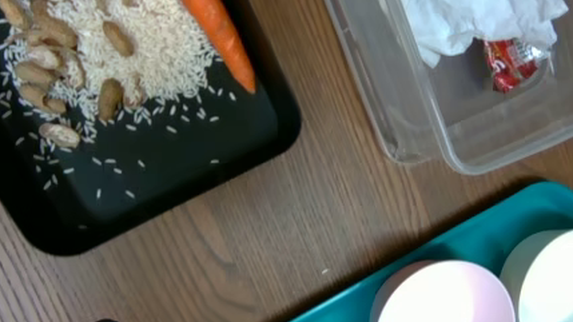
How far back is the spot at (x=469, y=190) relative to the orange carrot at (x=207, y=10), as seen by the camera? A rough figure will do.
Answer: 62 millimeters
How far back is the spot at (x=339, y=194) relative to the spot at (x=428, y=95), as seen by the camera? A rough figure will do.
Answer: 99 millimeters
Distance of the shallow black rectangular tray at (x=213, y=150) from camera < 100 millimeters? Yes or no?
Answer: no
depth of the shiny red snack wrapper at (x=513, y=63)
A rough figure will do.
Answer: 326 millimeters
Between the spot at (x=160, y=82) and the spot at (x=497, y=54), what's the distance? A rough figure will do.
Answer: 249 millimeters
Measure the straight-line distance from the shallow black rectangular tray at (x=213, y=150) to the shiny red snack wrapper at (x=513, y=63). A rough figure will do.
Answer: 240 millimeters
